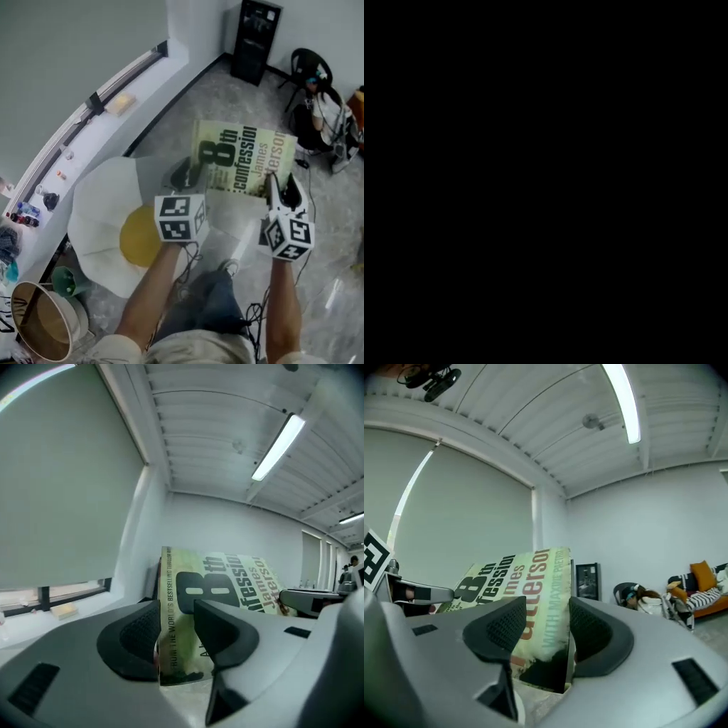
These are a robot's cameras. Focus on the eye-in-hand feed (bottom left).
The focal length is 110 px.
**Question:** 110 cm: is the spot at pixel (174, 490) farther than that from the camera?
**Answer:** Yes

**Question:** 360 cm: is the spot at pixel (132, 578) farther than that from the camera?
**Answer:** No

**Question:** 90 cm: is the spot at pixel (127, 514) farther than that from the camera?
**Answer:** Yes

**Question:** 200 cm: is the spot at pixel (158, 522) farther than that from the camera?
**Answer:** Yes

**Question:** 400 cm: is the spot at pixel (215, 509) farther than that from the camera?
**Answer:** No

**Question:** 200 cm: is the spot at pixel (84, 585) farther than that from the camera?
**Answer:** No

